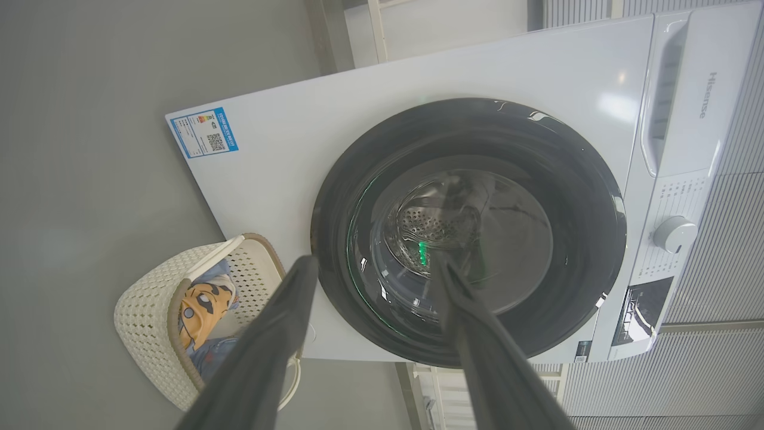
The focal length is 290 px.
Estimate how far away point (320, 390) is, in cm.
94.7
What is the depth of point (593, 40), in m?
0.334
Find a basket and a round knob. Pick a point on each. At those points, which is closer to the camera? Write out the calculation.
Basket: pixel (147, 311), depth ≈ 36.1 cm
Round knob: pixel (675, 235), depth ≈ 42.0 cm
Comparison: 36.1 < 42.0
Answer: basket
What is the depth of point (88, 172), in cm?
37.7
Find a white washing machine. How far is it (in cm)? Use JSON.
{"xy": [513, 153], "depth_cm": 39.4}
